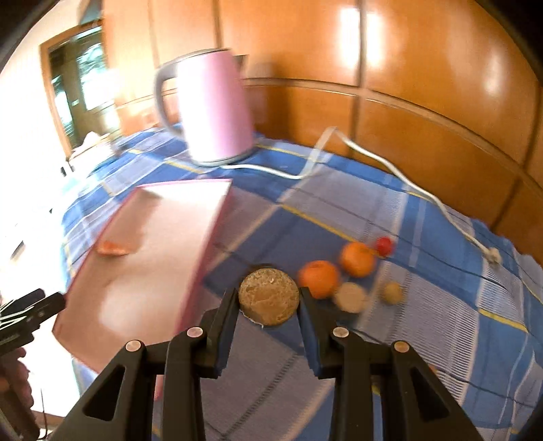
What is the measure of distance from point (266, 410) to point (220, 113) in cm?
42.3

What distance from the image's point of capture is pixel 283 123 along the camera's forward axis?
44.9 cm

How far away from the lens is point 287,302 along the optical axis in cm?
10.2

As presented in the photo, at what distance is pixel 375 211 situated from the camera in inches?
11.23

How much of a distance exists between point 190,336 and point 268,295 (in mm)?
47

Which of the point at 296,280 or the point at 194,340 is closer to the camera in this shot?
the point at 194,340

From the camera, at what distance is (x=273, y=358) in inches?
6.42

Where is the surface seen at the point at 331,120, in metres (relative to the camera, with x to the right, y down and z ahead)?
(0.135, -0.245, 0.377)

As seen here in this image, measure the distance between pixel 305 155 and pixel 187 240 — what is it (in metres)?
0.288

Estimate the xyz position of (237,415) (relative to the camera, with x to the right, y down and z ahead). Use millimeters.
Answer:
(-24, 147, 124)

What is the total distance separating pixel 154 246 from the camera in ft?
0.826

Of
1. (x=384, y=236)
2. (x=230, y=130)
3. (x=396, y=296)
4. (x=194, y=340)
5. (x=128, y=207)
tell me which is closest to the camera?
(x=194, y=340)

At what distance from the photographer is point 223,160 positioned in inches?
15.03

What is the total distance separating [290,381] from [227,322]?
11.4 cm

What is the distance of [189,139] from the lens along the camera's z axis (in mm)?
369

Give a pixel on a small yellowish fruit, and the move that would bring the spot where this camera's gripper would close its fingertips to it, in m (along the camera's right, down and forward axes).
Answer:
(393, 292), offset (0.128, 0.020, 0.051)

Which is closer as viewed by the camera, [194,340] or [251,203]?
[194,340]

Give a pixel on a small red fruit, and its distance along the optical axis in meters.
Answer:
(384, 245), 0.223 meters

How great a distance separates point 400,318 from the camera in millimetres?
178

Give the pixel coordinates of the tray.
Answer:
[206, 234]
